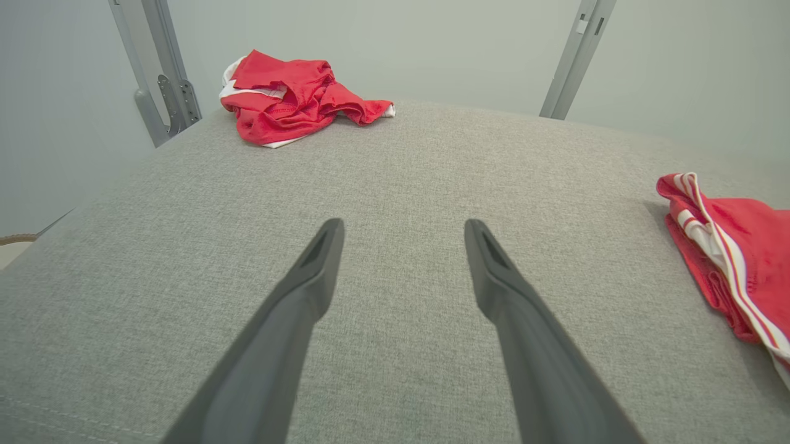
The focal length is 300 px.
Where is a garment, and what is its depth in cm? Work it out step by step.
Location: (286, 97)
Edge pixels: (221, 92), (379, 116)
Size in pixels = √((379 - 221)² + (116 - 92)²) = 160 px
True size ≈ 18.6 cm
Distance from the camera = focal length · true size / size in pixels = 300 · 18.6 / 160 = 34.9 cm
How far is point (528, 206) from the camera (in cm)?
25.9
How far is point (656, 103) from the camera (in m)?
0.708
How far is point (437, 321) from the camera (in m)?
0.180
